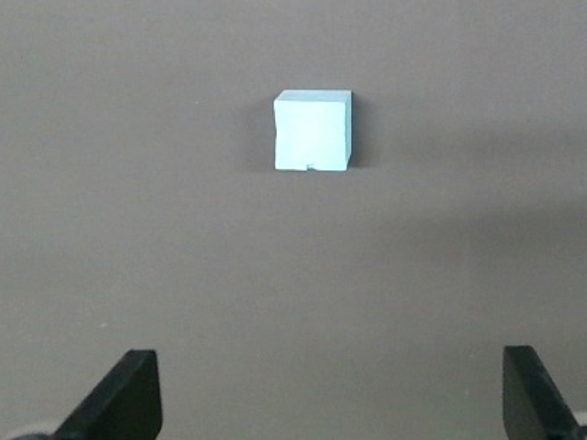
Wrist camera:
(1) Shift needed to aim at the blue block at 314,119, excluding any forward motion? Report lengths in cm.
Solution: 3.8 cm to the left; 7.0 cm up
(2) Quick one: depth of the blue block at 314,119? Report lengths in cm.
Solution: 48.9 cm
